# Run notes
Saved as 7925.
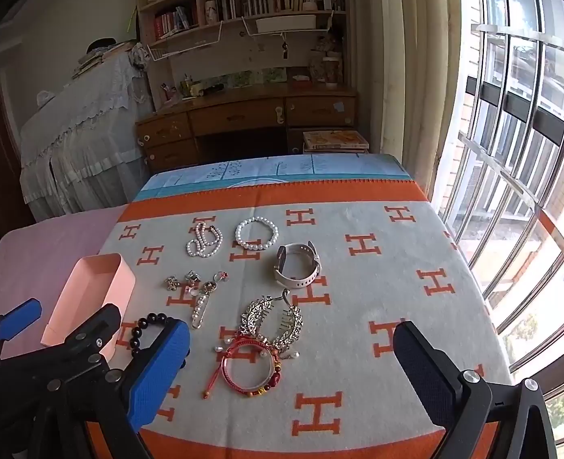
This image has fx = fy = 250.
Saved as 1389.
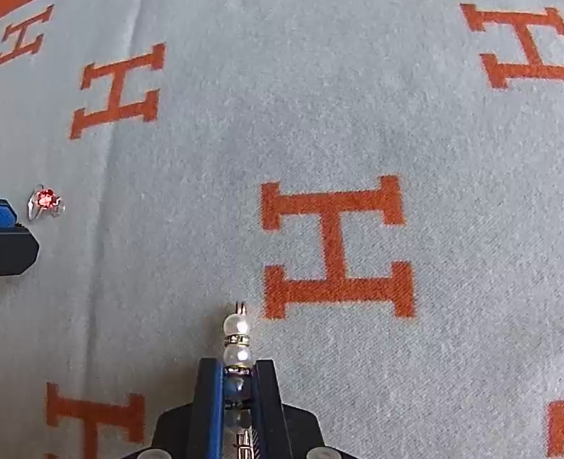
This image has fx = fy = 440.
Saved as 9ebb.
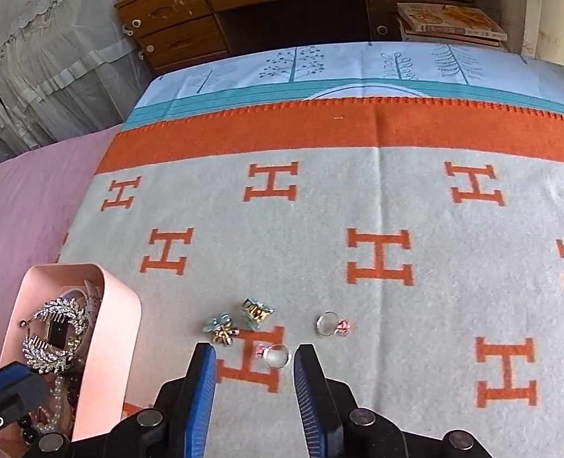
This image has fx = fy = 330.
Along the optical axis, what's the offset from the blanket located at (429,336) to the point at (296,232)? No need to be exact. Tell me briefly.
7 cm, approximately.

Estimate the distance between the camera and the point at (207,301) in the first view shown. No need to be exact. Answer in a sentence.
The point at (207,301) in the first view shown sits about 30 cm away.

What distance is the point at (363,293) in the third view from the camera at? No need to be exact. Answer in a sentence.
The point at (363,293) in the third view sits about 21 cm away.

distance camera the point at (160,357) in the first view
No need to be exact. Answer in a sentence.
It's about 8 cm away.

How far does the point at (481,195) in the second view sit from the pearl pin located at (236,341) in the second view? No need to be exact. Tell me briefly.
Looks like 9 cm.

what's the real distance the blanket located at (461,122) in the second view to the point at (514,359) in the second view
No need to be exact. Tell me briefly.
About 8 cm.

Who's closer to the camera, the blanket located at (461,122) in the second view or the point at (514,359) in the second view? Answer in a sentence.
That would be the point at (514,359) in the second view.

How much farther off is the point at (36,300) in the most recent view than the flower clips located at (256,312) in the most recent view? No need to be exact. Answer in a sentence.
My estimate is 4 cm.

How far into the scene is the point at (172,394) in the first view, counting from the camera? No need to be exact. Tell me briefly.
Roughly 21 cm from the viewpoint.

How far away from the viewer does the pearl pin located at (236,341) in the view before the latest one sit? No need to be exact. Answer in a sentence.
I'd estimate 12 cm.

